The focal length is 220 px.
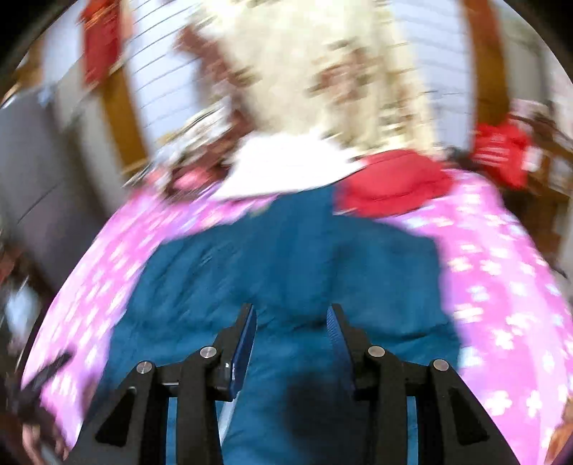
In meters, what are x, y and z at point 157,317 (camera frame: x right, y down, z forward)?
(-0.190, 0.092, 0.270)

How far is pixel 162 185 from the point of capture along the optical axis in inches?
32.09

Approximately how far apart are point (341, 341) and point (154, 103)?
1.349 meters

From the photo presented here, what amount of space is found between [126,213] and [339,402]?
3.148 feet

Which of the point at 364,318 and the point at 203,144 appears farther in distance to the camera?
the point at 203,144

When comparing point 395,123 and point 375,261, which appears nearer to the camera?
point 375,261

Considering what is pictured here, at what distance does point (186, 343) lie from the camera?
235mm

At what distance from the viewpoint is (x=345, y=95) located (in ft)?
2.153

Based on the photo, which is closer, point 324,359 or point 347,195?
point 324,359

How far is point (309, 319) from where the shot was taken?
0.265 m

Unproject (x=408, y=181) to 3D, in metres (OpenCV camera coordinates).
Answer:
(0.313, -0.189, 0.495)

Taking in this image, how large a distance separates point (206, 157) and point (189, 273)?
0.660 metres

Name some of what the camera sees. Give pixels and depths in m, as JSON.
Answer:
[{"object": "red cloth", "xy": [394, 186], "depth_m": 0.489}]

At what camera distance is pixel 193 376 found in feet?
0.200

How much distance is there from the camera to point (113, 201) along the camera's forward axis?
4.166ft

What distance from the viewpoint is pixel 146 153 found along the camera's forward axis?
3.305 ft

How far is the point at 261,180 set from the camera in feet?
2.009

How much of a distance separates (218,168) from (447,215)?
31.56 inches
